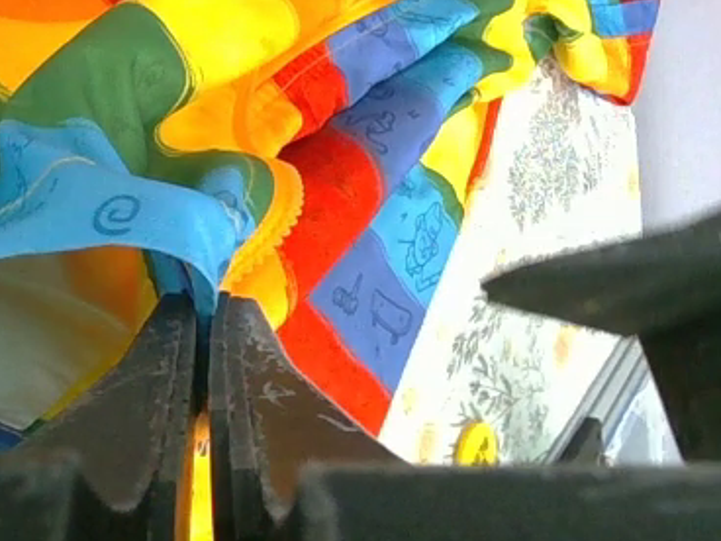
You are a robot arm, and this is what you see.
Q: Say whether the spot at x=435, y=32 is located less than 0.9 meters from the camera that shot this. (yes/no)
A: yes
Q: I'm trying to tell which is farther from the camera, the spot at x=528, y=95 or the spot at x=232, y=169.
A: the spot at x=528, y=95
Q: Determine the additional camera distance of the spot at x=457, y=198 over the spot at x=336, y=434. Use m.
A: approximately 0.403 meters
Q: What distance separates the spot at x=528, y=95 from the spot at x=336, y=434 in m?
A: approximately 0.528 meters
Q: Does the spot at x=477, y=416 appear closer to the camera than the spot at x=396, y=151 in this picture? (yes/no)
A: no
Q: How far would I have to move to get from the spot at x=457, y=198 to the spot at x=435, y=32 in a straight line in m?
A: approximately 0.116 meters
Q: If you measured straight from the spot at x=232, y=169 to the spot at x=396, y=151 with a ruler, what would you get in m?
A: approximately 0.204 meters
